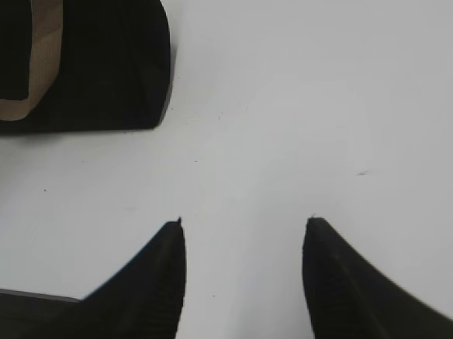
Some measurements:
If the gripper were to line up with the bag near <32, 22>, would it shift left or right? left
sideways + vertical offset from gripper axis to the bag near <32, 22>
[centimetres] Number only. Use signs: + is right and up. [-18.5, 5.3]
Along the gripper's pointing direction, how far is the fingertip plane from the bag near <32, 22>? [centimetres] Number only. 27.0
